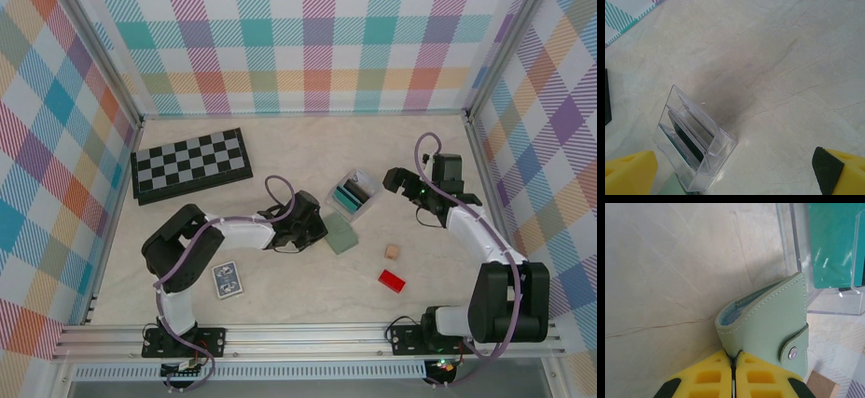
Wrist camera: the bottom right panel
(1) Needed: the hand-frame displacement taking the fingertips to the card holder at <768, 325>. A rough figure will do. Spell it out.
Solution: two centimetres right / two centimetres up / one centimetre forward
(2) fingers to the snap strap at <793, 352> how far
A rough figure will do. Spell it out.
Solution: five centimetres
